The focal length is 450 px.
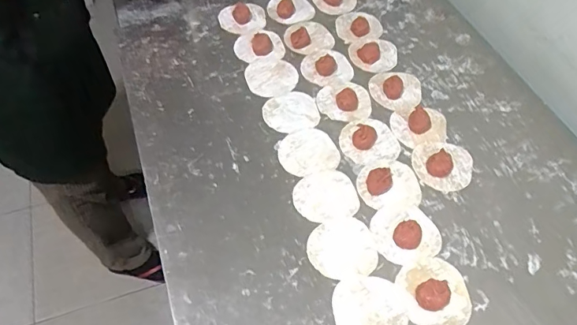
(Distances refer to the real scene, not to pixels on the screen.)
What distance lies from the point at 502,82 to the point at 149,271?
3.397 ft

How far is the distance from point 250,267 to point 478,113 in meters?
0.413

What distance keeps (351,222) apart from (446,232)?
4.64 inches

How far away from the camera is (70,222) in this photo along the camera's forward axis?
3.451 feet

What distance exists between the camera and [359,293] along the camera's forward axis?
1.680ft

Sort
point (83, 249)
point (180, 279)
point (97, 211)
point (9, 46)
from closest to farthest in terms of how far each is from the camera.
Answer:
point (180, 279) < point (9, 46) < point (97, 211) < point (83, 249)

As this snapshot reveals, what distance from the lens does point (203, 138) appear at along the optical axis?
2.098 feet

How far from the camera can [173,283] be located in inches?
20.38

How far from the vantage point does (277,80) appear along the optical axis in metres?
0.712

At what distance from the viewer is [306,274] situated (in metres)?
0.527

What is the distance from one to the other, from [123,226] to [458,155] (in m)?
0.844

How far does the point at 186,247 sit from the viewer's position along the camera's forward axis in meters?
0.543

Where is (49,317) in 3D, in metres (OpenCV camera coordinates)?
(-0.672, 0.435, 1.268)

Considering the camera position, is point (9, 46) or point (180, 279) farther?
point (9, 46)

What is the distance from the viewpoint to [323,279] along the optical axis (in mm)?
522

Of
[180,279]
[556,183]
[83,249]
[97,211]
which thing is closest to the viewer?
[180,279]

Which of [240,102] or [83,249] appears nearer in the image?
[240,102]

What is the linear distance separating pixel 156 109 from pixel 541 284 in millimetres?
557

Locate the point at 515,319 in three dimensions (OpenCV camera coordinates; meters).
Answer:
(0.252, 0.174, 0.500)

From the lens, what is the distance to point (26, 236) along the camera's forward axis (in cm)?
140.4

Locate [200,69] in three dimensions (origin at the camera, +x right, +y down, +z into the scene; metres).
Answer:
(-0.141, -0.150, 0.724)

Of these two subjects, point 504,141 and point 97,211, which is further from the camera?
point 97,211

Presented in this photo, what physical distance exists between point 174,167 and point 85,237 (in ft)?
2.046
